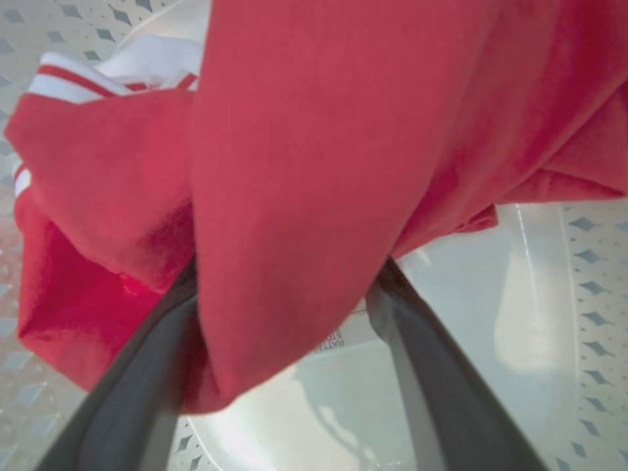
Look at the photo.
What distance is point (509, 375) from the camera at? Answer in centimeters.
Point (509, 375) sits about 17.0 cm away.
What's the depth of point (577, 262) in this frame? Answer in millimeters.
155 mm, roughly.
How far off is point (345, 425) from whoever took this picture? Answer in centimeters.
It's about 17.9 cm away.
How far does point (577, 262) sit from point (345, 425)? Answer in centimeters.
Best guess: 14.0 cm.
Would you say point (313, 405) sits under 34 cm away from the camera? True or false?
true
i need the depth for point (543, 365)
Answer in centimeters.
It's roughly 16.7 cm from the lens.
